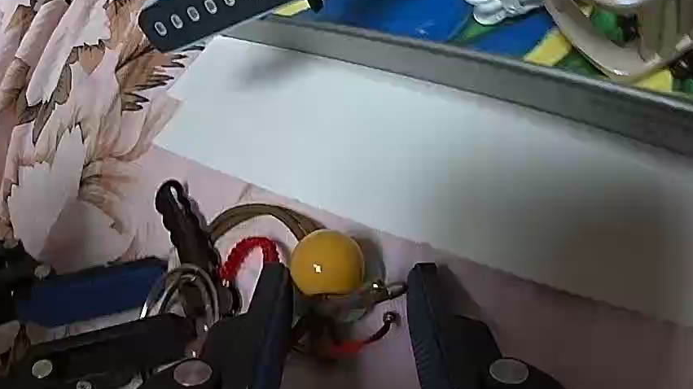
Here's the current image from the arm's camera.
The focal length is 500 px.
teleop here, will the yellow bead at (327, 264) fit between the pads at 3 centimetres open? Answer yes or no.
yes
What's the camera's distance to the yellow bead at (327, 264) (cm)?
11.3
